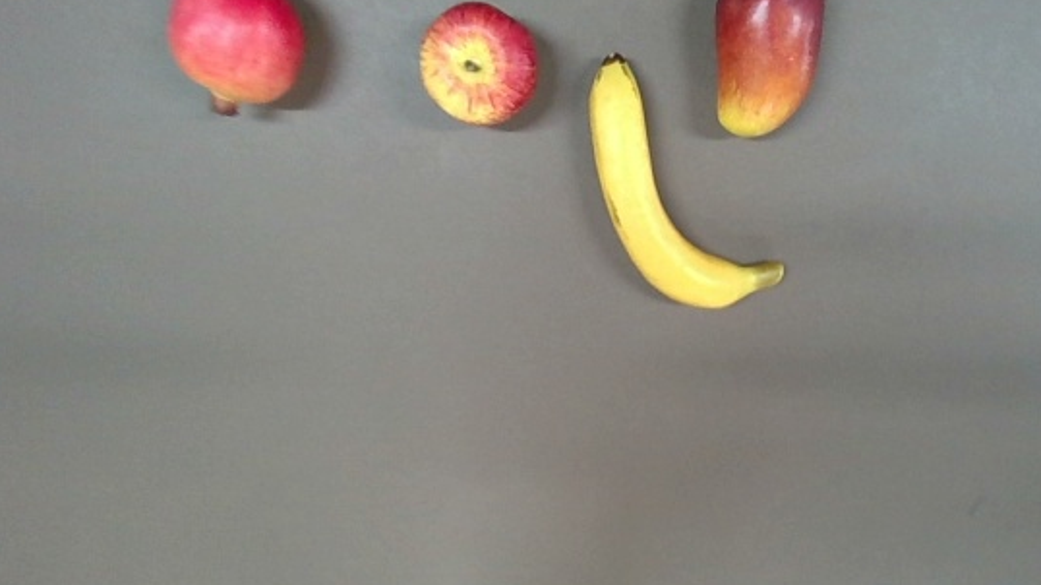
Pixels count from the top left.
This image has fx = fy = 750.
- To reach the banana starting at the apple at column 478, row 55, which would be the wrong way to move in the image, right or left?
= left
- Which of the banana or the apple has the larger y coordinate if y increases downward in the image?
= the banana
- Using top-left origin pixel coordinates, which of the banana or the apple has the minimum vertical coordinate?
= the apple
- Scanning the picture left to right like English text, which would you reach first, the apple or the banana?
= the apple
